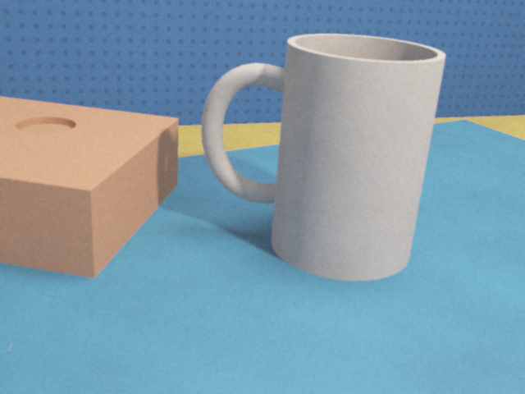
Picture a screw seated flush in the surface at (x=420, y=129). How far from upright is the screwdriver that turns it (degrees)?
90°
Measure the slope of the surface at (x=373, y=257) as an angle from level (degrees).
90°
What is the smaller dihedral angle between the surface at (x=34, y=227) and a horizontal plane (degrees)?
90°
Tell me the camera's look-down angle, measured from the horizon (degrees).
23°
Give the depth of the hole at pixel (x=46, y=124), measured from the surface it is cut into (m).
0.004 m
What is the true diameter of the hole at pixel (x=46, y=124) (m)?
0.029 m
